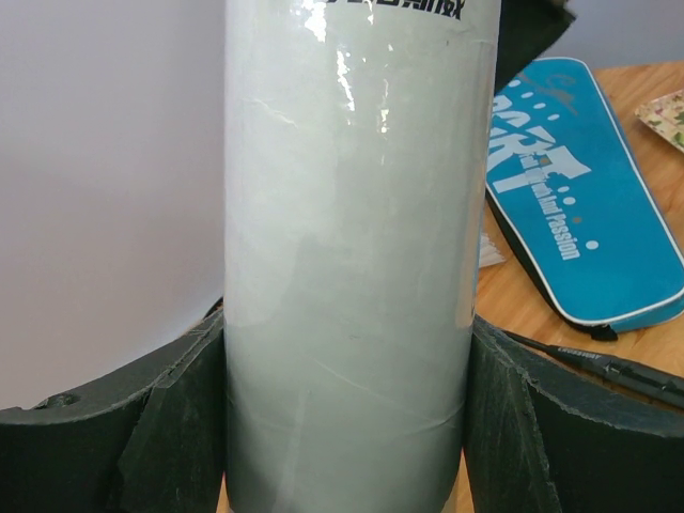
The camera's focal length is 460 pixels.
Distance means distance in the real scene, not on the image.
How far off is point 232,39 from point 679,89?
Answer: About 72.8cm.
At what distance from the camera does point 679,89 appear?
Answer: It's about 61.0cm away.
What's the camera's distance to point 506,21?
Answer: Roughly 36.6cm from the viewpoint.
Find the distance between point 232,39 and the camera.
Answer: About 9.3cm from the camera.
